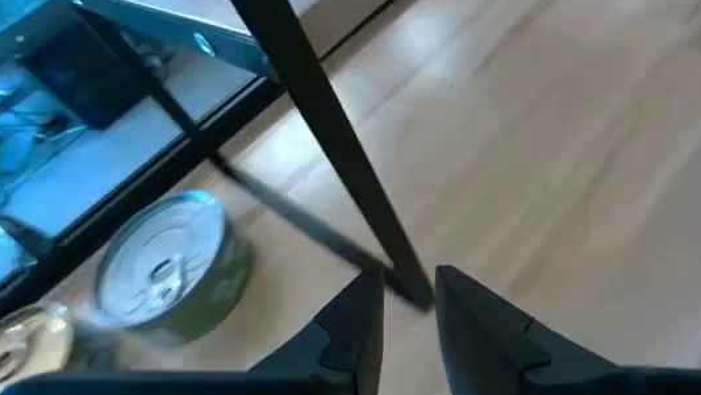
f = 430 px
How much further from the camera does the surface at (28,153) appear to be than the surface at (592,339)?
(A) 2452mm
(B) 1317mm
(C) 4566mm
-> (A)
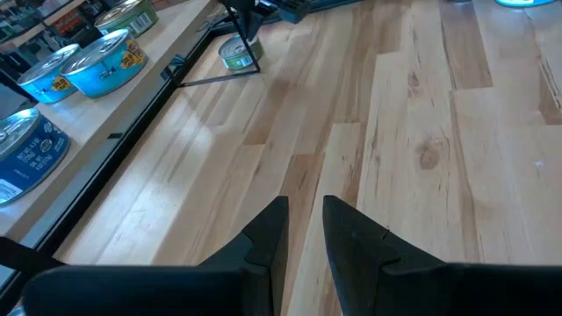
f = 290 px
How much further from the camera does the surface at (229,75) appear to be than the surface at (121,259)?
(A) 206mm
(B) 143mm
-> (A)
